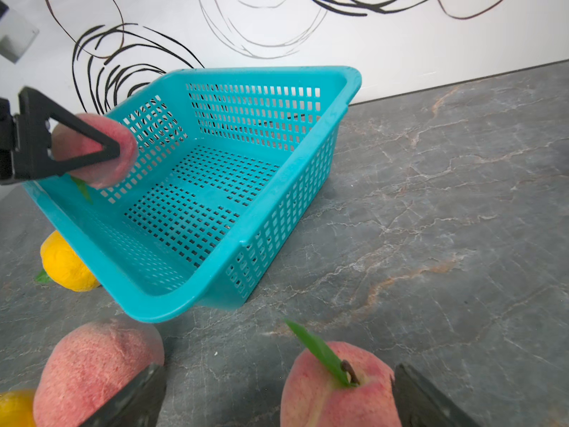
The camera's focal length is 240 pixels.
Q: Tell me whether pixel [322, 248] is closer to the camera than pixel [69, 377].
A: No.
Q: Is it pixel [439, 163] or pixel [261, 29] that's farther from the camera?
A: Pixel [261, 29].
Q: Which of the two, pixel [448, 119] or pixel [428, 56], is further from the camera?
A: Pixel [428, 56].
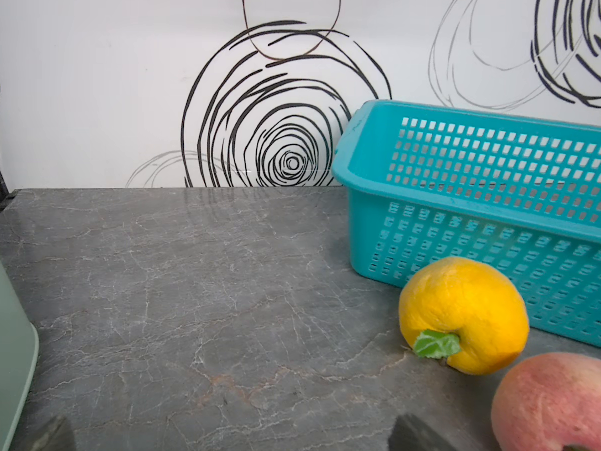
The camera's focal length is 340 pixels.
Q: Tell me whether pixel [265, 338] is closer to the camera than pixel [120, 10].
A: Yes.
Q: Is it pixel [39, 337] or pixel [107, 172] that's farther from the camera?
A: Pixel [107, 172].
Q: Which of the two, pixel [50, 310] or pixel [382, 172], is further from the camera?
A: Pixel [382, 172].
